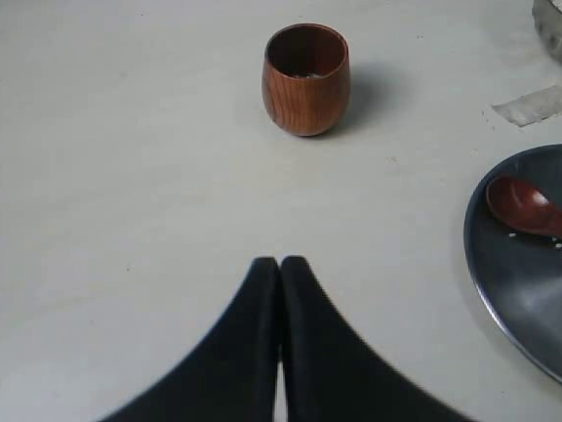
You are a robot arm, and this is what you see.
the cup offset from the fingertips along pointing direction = 32.8 cm
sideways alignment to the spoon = 18.1 cm right
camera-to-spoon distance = 36.4 cm
